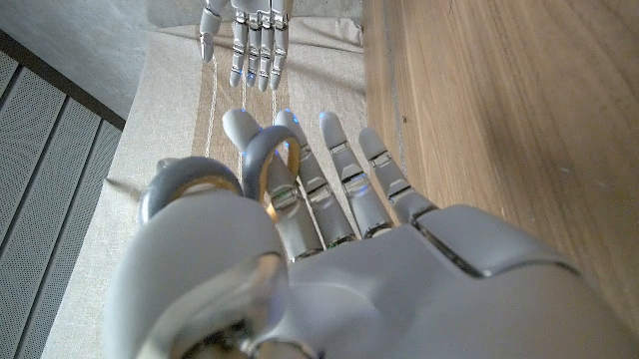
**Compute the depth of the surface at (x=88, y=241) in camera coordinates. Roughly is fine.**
Looks like 63cm.

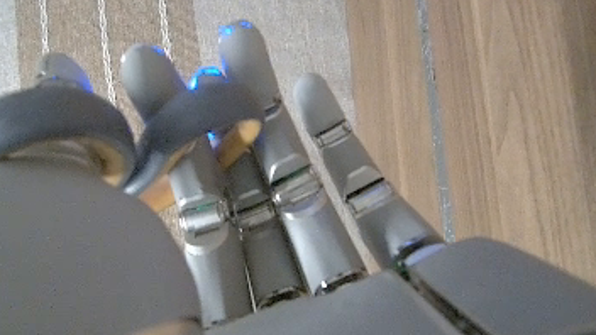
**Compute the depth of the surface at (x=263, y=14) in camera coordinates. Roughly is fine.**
Looks like 66cm.

